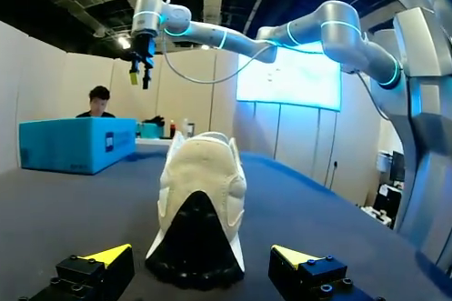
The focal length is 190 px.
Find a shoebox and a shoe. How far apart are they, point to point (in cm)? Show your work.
Shoebox: pixel (75, 145), depth ≈ 39.2 cm
Shoe: pixel (195, 253), depth ≈ 14.0 cm
Offset in the image plane ≈ 33.2 cm
Depth offset = 39.2 − 14.0 = 25.2 cm
Straight-line distance = √(offset in the image plane² + depth offset²) = √(33.2² + 25.2²) = 41.7 cm
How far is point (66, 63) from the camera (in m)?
1.766
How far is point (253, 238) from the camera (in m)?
0.231
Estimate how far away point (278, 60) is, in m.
1.499
